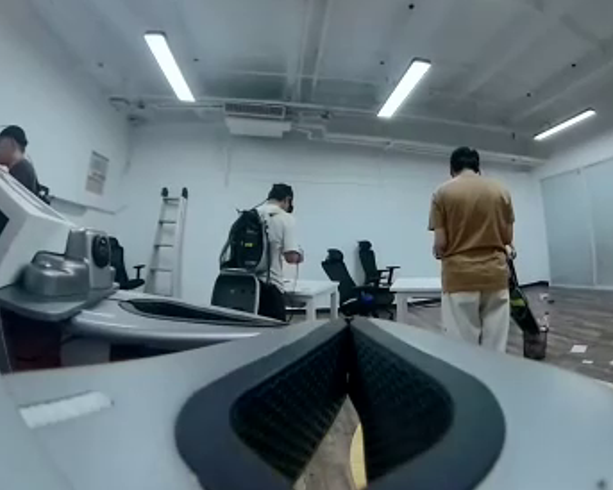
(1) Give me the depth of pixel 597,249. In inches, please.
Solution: 109.3 inches
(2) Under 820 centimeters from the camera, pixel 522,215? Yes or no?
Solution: yes
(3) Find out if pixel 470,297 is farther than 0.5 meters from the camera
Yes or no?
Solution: yes
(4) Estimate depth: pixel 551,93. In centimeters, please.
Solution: 271.0 centimeters
